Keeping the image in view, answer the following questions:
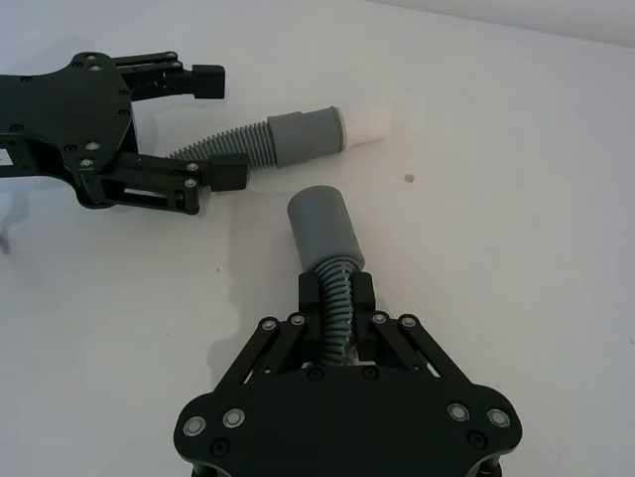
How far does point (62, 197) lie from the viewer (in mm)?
198

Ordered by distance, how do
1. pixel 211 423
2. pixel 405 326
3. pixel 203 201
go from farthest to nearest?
pixel 203 201 > pixel 405 326 > pixel 211 423

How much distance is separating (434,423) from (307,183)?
130 mm

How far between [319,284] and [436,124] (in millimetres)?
117

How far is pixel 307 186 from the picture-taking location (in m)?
0.197

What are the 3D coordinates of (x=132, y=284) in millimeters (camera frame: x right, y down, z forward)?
(-84, 21, 175)

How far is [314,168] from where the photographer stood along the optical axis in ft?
0.663

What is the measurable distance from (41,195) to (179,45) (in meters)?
0.131

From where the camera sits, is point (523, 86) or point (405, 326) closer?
point (405, 326)

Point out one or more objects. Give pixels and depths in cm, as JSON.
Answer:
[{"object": "pipe", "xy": [326, 229], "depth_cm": 17.3}]

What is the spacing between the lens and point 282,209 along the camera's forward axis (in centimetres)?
19.1

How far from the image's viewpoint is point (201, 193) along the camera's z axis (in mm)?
196

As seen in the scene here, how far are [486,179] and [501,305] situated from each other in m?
0.067

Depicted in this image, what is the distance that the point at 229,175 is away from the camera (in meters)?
0.171

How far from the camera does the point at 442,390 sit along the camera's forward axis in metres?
0.106

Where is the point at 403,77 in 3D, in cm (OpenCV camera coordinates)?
(5.2, -10.0, 24.0)

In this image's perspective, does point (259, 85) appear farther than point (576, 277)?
Yes

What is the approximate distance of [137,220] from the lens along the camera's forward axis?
19.0cm
